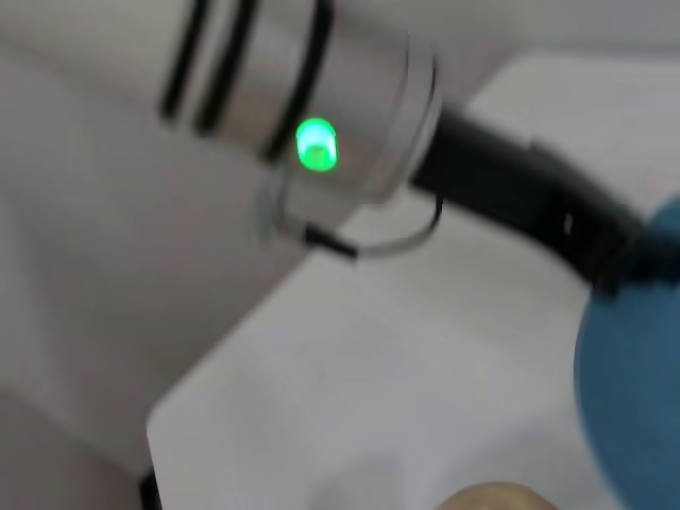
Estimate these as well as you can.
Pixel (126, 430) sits 1.226 metres from the camera.
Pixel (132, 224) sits 1.001 metres from the camera.
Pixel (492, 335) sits 0.477 metres from the camera.
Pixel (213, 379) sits 0.676 metres from the camera.
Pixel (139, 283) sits 1.061 metres from the camera.
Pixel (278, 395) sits 0.585 metres from the camera.
